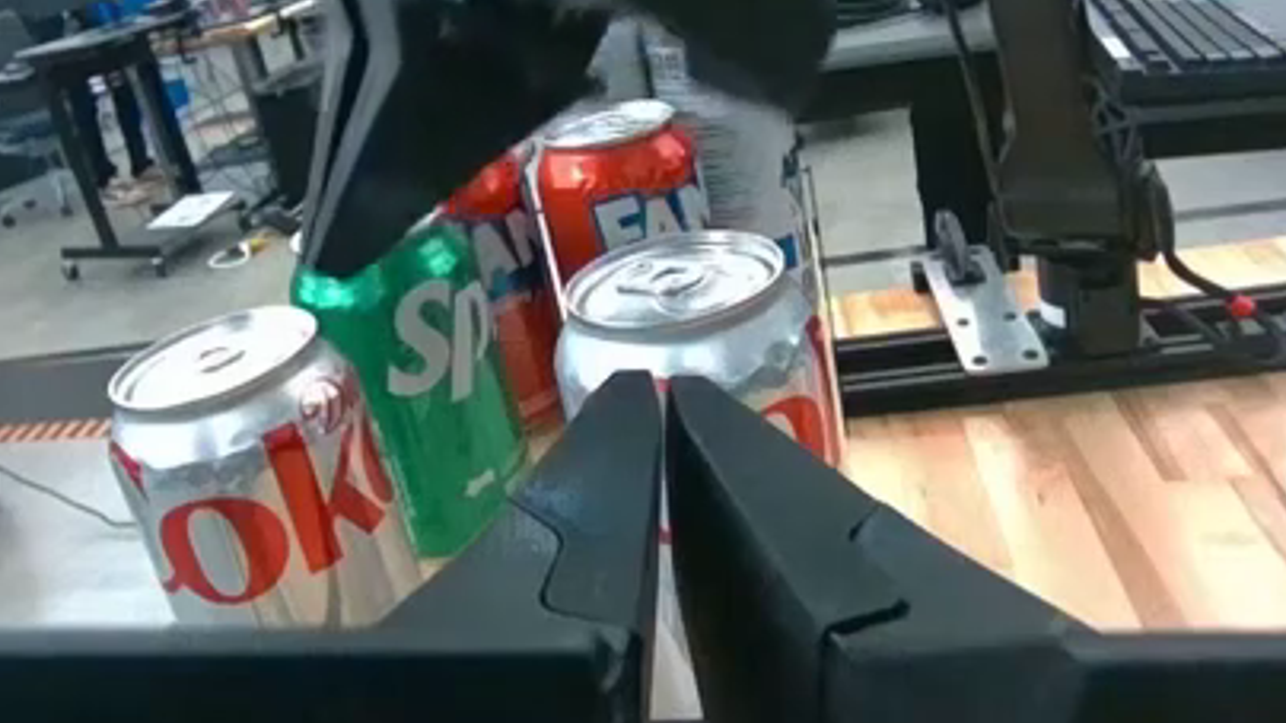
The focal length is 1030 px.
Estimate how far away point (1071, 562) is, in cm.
50.0
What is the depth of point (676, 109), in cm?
43.1
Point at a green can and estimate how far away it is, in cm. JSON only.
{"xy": [405, 316], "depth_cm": 32.6}
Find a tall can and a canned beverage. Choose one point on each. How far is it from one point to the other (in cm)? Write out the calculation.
Tall can: pixel (488, 208), depth ≈ 40.2 cm
Canned beverage: pixel (256, 482), depth ≈ 24.4 cm
Offset across the image ≈ 8.2 cm
Depth offset = 40.2 - 24.4 = 15.8 cm
Total distance = √(offset across the image² + depth offset²) = √(8.2² + 15.8²) = 17.8 cm
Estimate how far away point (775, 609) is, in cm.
6.7
